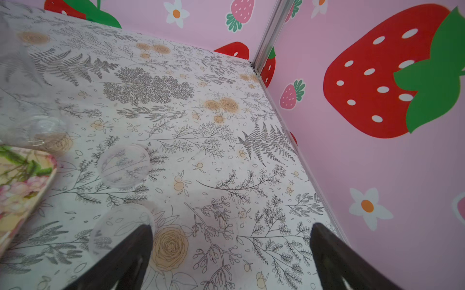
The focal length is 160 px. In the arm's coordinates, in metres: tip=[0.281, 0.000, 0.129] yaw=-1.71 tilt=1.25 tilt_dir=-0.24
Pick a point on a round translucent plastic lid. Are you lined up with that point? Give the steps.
Round translucent plastic lid: at (123, 164)
Spot straight below the gripper: (197, 268)
Error right in the picture ~ -0.112 m
Error up in the picture ~ 0.096 m
Picture right, in the arm's axes = (cos(yaw), sin(yaw)) = (cos(-1.71), sin(-1.71)) = (-0.139, -0.990)
Picture up, in the arm's axes = (-sin(yaw), cos(yaw)) = (0.990, -0.139)
Move = error right * picture right + error up * picture up = -0.112 * (-0.139, -0.990) + 0.096 * (0.990, -0.139) = (0.111, 0.098) m
Target = tip + move = (0.281, 0.000) + (0.111, 0.098) = (0.392, 0.098) m
Length of the move = sqrt(0.111**2 + 0.098**2) = 0.148 m
Lined up (within 0.02 m)? 0.148 >= 0.02, so no
